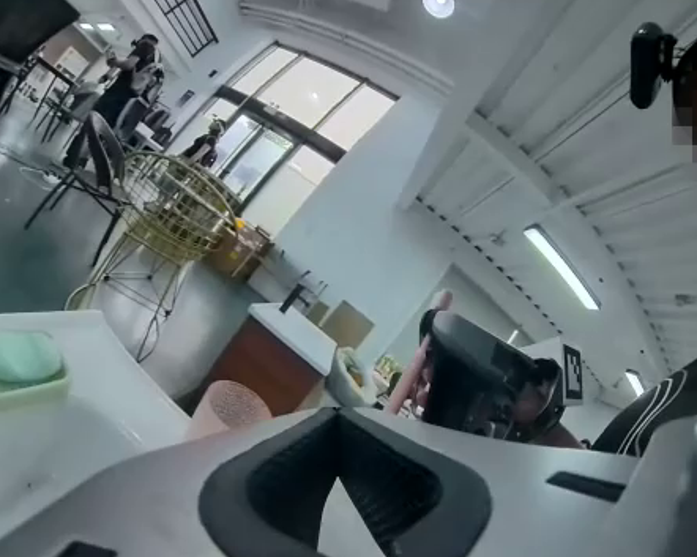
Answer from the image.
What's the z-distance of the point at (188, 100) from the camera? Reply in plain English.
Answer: Estimated at 3.63 meters.
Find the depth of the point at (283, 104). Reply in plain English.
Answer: Close to 4.02 meters.
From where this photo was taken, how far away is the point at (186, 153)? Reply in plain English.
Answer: Depth: 2.54 meters.
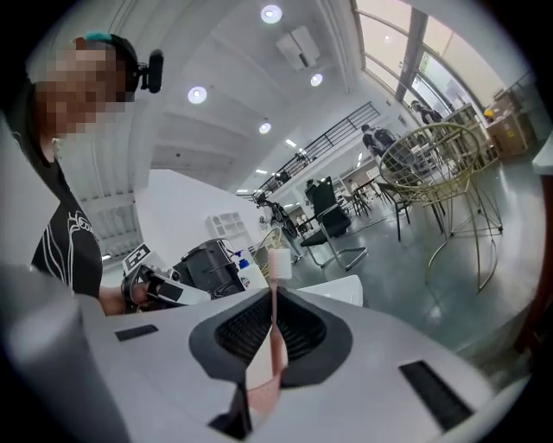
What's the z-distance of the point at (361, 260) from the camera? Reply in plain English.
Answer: Estimated at 1.23 meters.
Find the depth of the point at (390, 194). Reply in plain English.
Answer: Close to 1.05 meters.
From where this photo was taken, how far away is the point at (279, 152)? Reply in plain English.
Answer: Depth: 6.27 meters.
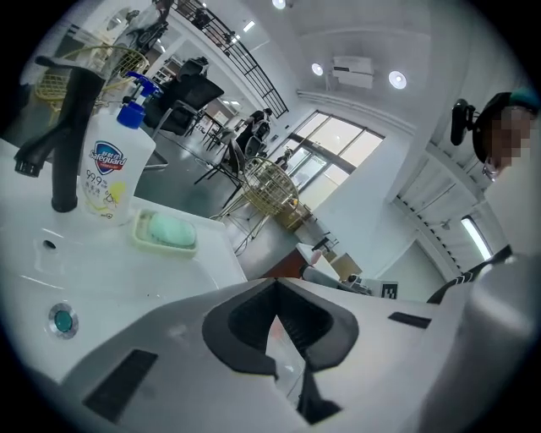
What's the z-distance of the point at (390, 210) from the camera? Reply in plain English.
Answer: Estimated at 2.48 meters.
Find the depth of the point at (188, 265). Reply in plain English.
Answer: Close to 0.18 meters.
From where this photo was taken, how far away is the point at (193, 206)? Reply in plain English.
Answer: Depth: 1.06 meters.
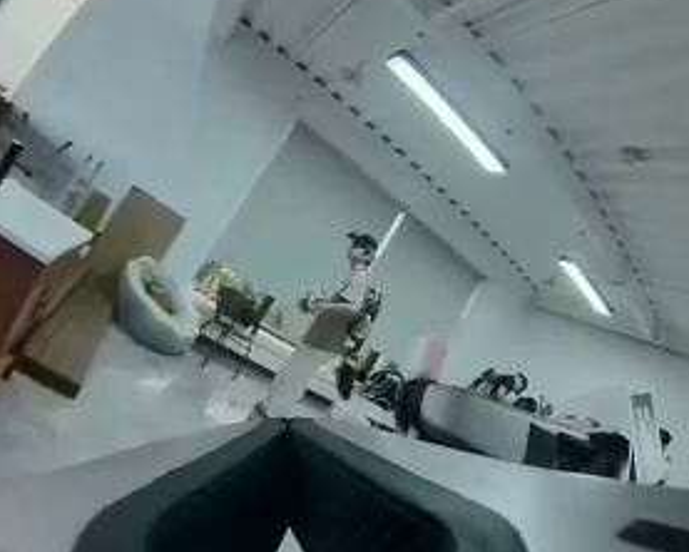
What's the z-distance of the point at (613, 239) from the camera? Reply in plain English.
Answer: Estimated at 3.03 meters.
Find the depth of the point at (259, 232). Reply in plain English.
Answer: Close to 3.69 meters.
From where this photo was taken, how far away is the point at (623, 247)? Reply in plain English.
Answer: Depth: 3.15 meters.
